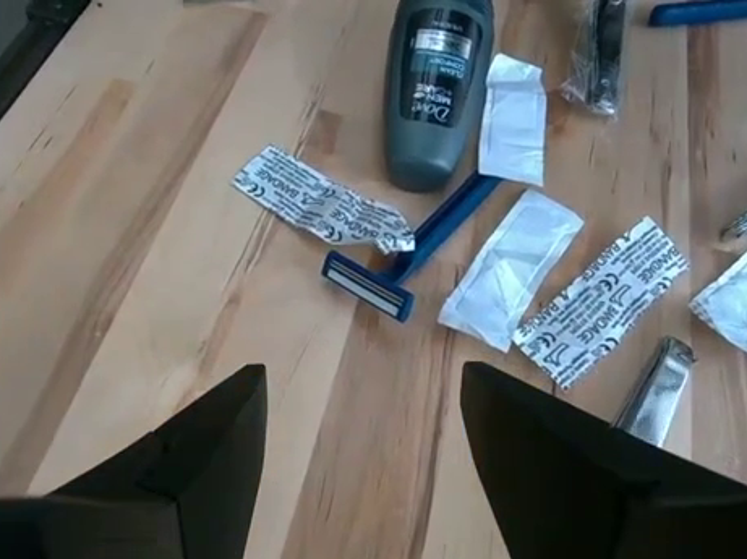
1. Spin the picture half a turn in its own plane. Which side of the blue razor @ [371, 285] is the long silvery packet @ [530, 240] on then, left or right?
left
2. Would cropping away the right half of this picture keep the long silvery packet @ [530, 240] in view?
no
